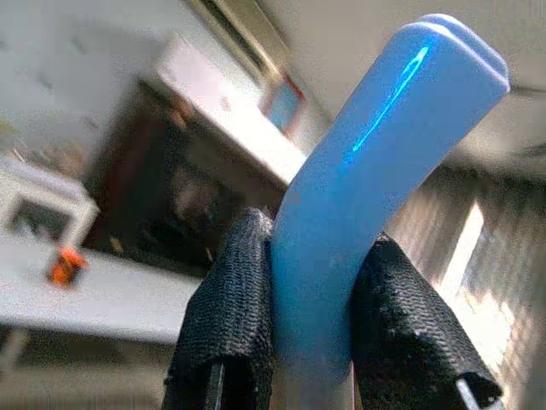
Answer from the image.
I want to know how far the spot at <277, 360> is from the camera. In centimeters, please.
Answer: Approximately 7.6 centimeters
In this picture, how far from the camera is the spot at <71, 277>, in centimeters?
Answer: Approximately 87.6 centimeters
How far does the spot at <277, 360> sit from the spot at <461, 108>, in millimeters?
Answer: Approximately 65 millimeters
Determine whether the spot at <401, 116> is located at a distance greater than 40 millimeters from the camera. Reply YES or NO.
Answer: YES
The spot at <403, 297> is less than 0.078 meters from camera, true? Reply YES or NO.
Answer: YES
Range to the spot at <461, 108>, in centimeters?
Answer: Approximately 6.7 centimeters
